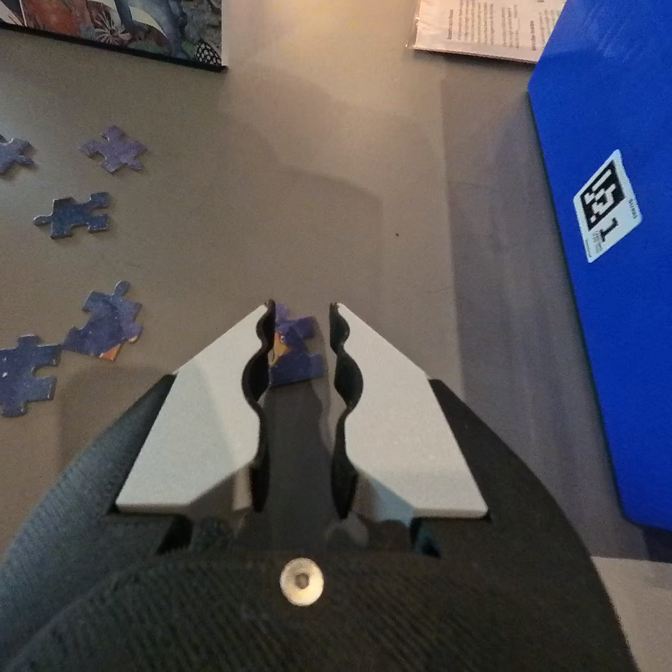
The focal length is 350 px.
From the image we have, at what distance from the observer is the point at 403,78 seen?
25.0 centimetres

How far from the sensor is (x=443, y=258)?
0.195 m

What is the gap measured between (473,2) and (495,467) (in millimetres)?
361

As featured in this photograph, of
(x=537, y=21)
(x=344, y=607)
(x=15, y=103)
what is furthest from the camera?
(x=537, y=21)

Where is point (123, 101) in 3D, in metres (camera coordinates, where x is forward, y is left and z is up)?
(0.221, 0.141, 0.154)

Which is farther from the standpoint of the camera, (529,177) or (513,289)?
(529,177)

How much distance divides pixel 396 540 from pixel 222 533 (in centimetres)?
2.9

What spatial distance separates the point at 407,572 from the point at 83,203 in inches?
9.13

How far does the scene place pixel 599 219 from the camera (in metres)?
0.173

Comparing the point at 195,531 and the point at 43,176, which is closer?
the point at 195,531

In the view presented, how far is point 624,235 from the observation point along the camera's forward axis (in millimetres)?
159

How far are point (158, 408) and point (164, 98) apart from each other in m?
0.238

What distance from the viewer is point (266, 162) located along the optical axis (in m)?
0.211

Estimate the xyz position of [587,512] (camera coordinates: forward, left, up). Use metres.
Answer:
(0.152, -0.100, -0.071)

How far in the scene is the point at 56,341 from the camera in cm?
15.6

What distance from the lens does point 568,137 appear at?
0.663 feet

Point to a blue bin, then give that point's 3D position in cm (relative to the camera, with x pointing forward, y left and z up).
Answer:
[657,190], at (14.4, -11.8, 5.4)

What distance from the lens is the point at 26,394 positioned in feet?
0.478
